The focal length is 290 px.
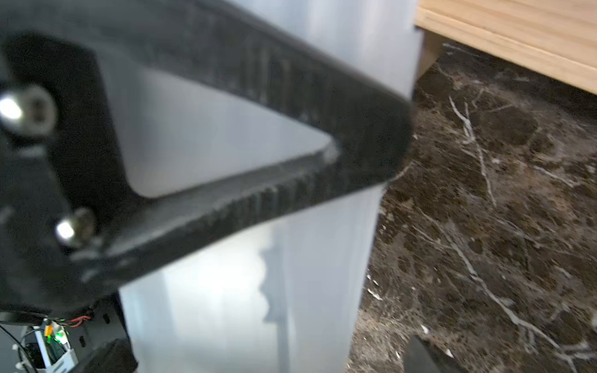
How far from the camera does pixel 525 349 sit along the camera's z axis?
32.4 centimetres

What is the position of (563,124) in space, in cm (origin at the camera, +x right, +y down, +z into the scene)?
(34.5, -7.6, 43.0)

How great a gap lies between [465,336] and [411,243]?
0.337ft

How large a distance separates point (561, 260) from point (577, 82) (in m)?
0.235

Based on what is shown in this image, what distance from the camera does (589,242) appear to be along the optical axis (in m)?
0.365

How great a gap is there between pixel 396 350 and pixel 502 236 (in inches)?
7.09

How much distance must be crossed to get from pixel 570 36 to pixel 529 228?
227 mm

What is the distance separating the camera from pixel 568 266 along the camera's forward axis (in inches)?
13.99

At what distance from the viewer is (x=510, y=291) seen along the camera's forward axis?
34.9 centimetres

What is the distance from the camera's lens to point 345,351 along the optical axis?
0.289 feet

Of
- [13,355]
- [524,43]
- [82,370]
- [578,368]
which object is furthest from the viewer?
[13,355]

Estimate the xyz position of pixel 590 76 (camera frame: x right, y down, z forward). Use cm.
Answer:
(18.1, -6.4, 20.6)

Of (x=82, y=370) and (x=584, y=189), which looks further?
(x=584, y=189)

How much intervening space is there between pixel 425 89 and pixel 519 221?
217 millimetres

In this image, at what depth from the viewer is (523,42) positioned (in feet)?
0.735

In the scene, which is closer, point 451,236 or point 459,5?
point 459,5

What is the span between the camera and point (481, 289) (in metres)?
0.353

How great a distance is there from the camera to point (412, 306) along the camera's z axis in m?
0.350

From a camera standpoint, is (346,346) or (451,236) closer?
(346,346)

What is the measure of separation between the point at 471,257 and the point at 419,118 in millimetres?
196

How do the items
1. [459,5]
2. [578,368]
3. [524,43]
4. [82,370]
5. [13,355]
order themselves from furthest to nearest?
1. [13,355]
2. [578,368]
3. [459,5]
4. [524,43]
5. [82,370]

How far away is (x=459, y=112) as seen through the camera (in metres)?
0.458

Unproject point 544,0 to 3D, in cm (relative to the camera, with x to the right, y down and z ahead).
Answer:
(17.8, -12.8, 23.8)
